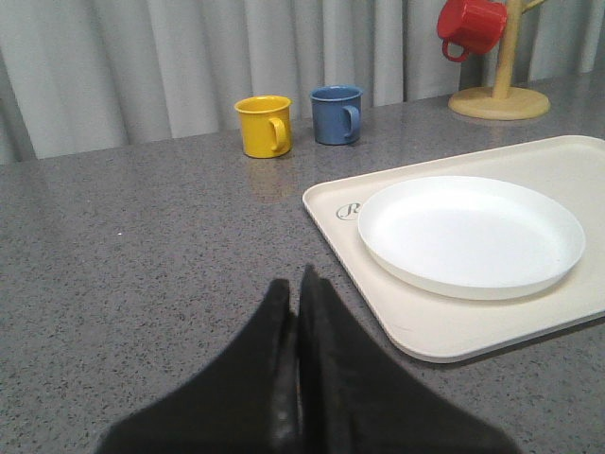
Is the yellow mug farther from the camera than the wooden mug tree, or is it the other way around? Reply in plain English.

That would be the wooden mug tree.

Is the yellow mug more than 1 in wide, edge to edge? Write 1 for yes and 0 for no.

1

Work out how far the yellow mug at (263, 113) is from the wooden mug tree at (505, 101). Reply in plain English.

I'd say 15.7 in.

